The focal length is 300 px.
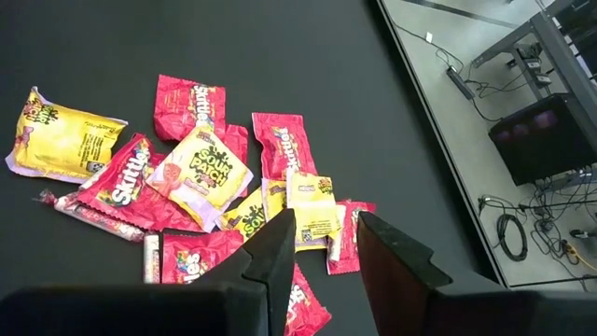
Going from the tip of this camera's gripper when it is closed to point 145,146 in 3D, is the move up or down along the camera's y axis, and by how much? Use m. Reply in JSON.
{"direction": "up", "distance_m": 0.039}

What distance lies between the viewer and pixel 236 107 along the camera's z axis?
35.9 centimetres

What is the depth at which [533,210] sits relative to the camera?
2103 millimetres

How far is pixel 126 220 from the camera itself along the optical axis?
25.5 cm

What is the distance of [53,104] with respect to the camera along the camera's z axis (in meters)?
0.26

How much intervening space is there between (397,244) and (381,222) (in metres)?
0.01

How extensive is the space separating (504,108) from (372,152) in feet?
8.50

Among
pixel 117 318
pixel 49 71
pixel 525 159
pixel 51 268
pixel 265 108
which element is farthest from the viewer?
pixel 525 159

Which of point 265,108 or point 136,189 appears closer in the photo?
point 136,189

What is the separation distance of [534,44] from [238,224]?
3.02 metres

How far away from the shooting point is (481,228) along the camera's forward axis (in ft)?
1.51

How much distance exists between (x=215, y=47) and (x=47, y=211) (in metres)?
0.25

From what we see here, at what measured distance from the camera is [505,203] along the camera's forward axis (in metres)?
1.99

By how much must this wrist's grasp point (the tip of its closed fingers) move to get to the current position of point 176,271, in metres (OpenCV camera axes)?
(-0.120, 0.071, 0.155)

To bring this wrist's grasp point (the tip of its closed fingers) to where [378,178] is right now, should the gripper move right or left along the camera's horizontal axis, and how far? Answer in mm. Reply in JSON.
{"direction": "right", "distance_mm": 95}

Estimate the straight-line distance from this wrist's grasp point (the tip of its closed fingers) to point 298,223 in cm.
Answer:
21.0

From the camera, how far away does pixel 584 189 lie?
7.488 feet

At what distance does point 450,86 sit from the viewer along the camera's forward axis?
87.28 inches

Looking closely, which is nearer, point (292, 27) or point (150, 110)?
point (150, 110)

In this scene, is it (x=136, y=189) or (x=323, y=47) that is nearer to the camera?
(x=136, y=189)

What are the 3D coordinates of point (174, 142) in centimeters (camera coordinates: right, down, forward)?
(-13.0, -2.7, 30.8)

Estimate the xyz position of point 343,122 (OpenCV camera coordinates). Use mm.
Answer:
(59, -65, 428)

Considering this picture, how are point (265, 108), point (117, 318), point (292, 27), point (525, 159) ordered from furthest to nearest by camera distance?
point (525, 159)
point (292, 27)
point (265, 108)
point (117, 318)

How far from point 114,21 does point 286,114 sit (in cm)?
21.6

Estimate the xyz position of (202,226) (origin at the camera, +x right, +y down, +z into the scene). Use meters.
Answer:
(-0.093, 0.054, 0.285)

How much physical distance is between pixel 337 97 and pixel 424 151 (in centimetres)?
17.1

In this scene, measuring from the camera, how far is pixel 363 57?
502 mm
